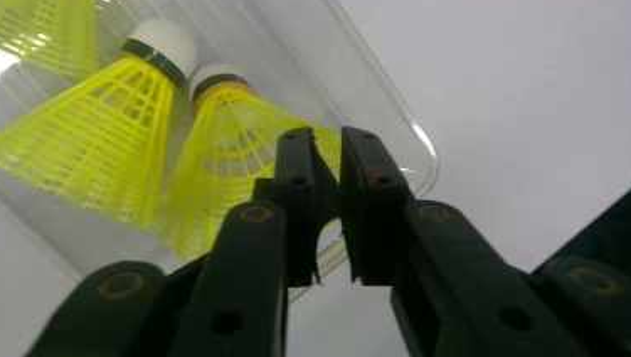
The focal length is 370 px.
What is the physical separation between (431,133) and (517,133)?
53mm

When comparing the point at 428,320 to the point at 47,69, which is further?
the point at 47,69

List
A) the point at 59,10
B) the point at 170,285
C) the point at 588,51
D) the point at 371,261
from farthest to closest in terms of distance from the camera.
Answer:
the point at 588,51 → the point at 59,10 → the point at 371,261 → the point at 170,285

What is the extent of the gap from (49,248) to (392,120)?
0.592 feet

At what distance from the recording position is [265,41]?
174 mm

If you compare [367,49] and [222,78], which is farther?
[367,49]

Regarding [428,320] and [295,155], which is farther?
[295,155]

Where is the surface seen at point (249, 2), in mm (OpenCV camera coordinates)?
(-31, -82, 169)

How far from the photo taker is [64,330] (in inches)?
1.98

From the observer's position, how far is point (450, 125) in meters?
0.201

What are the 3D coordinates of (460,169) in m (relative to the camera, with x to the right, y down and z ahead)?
(0.081, -0.005, 0.207)

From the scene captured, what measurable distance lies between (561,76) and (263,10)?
17.0 cm

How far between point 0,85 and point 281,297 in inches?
6.75

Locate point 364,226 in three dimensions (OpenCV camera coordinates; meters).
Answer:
(0.012, 0.011, 0.087)

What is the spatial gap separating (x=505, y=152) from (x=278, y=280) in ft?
0.628

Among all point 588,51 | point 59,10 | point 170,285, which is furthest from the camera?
point 588,51

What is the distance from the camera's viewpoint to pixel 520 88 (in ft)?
0.675

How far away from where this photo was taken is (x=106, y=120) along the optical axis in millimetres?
127

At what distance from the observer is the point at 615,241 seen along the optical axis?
0.278m

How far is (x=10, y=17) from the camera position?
0.149 m

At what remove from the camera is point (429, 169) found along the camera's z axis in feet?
0.665

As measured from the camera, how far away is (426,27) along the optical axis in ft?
0.619

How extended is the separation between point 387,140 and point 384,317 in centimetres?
10.3
